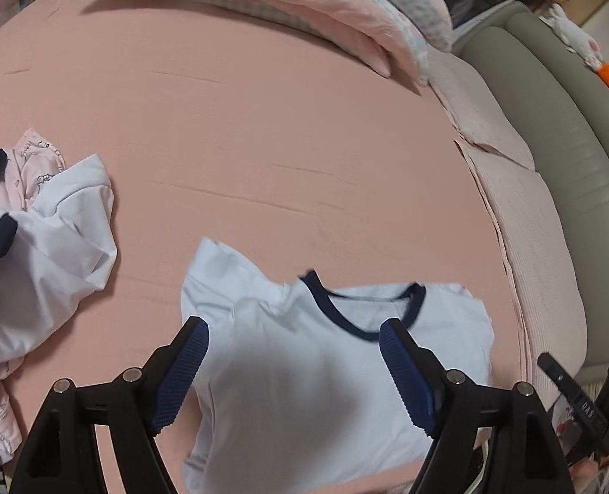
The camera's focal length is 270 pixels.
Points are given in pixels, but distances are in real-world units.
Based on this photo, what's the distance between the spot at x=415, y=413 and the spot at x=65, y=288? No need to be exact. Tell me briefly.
About 23 centimeters, straight-line.
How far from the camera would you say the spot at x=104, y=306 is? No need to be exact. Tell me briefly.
Approximately 19 centimeters.
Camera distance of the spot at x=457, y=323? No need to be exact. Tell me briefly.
Around 28 centimeters.
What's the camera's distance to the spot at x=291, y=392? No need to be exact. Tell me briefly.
The depth is 19 centimeters.
